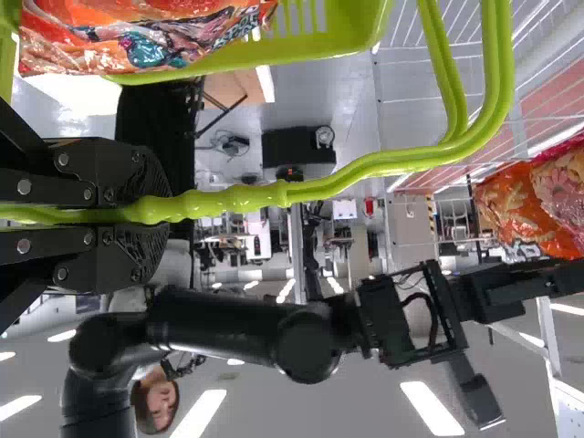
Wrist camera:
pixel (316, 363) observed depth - 363 mm
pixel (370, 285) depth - 396 mm
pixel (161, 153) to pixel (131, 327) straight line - 1132 mm
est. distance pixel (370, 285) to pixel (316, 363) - 102 mm
